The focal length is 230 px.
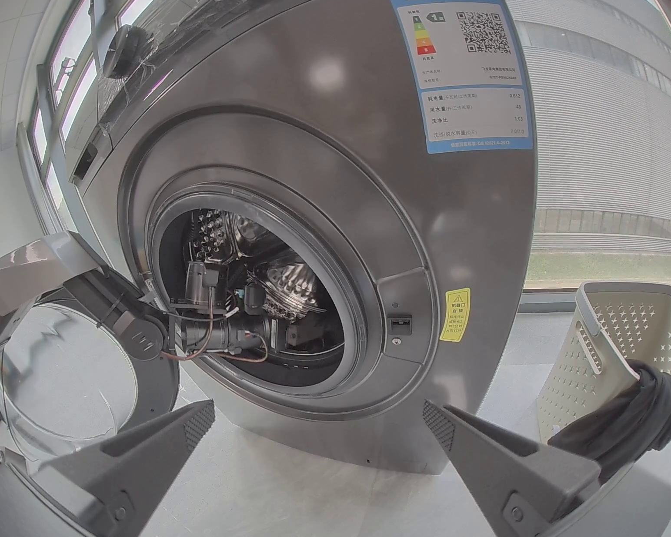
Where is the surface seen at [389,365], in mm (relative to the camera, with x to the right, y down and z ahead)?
(60, 103, 229)

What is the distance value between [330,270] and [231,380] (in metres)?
0.34

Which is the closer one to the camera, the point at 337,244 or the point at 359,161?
the point at 359,161

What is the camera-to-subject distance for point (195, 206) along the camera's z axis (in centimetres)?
19.7

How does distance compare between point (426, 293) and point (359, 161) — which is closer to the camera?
point (359, 161)

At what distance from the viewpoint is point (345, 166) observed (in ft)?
0.48

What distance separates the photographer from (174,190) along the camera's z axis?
0.653ft

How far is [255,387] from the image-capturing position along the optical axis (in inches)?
14.11

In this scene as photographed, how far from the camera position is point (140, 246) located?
26.4 cm

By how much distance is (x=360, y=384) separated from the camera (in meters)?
0.26

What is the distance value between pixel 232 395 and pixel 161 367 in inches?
6.44

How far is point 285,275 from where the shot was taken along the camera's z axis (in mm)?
612

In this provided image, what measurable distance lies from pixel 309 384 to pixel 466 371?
8.61 inches

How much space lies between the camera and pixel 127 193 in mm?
215

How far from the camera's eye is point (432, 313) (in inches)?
7.08

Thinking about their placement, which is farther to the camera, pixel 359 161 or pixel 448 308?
pixel 448 308

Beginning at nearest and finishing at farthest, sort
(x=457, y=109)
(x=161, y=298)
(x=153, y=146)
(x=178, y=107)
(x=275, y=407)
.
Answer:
(x=457, y=109) → (x=178, y=107) → (x=153, y=146) → (x=161, y=298) → (x=275, y=407)

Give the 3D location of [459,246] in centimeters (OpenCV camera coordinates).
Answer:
(8.6, -1.6, 14.8)

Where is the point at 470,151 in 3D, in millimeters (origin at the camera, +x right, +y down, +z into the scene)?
(81, -70, 118)

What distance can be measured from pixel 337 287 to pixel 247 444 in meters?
0.63

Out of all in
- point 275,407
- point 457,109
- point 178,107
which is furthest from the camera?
point 275,407

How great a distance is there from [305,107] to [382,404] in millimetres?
324

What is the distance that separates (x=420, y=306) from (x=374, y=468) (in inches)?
19.69
